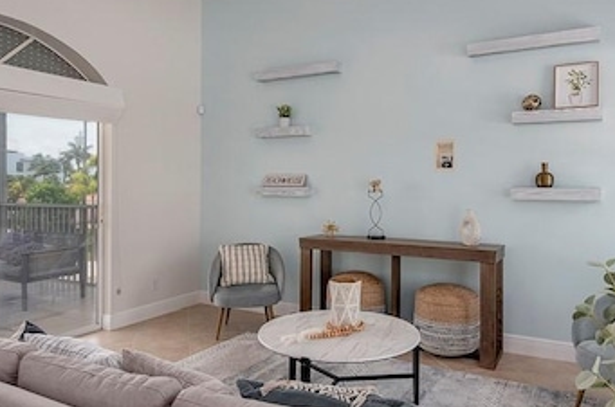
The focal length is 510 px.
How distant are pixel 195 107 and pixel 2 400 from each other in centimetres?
435

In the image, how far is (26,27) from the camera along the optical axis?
158 inches

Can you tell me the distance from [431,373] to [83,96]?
136 inches

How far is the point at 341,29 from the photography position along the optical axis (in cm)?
462

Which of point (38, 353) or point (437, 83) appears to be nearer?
point (38, 353)

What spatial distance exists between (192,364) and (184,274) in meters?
1.76

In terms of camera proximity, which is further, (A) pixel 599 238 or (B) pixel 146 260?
(B) pixel 146 260

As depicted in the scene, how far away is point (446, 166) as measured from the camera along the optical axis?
162 inches

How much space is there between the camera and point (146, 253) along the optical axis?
4.94m

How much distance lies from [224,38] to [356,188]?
7.13ft

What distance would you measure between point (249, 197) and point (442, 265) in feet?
6.86

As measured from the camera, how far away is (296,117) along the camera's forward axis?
4886 mm

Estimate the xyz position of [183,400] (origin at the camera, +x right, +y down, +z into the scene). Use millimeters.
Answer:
(-290, 465, 1229)

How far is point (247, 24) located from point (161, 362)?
4283 mm

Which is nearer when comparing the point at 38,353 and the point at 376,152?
the point at 38,353

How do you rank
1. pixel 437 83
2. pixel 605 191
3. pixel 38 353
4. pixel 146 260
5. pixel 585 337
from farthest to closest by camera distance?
pixel 146 260, pixel 437 83, pixel 605 191, pixel 585 337, pixel 38 353

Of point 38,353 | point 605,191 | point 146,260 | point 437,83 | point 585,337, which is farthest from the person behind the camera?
point 146,260

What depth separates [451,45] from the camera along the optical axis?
407cm

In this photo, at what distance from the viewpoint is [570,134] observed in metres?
3.60

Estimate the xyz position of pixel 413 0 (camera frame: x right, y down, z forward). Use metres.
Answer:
(0.91, -1.72, 4.24)

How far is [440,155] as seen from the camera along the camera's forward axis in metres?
4.13

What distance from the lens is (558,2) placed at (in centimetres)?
365

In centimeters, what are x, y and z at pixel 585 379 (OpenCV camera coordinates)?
(58, 36, 103)
